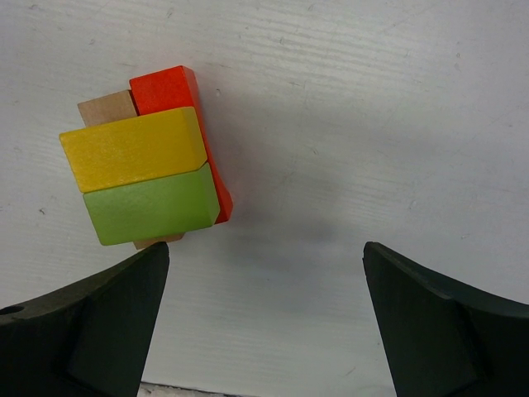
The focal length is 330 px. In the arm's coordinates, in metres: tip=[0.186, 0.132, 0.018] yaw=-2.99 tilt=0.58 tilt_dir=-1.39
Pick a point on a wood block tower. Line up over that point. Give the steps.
Wood block tower: pixel (149, 162)
Going straight down, the gripper lands at: (269, 216)
Gap right in the picture ~ -0.047 m
Gap up in the picture ~ 0.039 m
Picture right, in the arm's axes = (cos(yaw), sin(yaw)) = (cos(-2.99), sin(-2.99)) = (-0.989, -0.151)
Picture up, in the arm's axes = (-sin(yaw), cos(yaw)) = (0.151, -0.989)
Move = gap right * picture right + gap up * picture up = -0.047 * (-0.989, -0.151) + 0.039 * (0.151, -0.989) = (0.052, -0.031) m
Goal = tip + move = (0.186, 0.132) + (0.052, -0.031) = (0.238, 0.101) m
Distance to move = sqrt(0.052**2 + (-0.031)**2) = 0.061 m
Lined up before moving (within 0.02 m)? 0.061 >= 0.02, so no
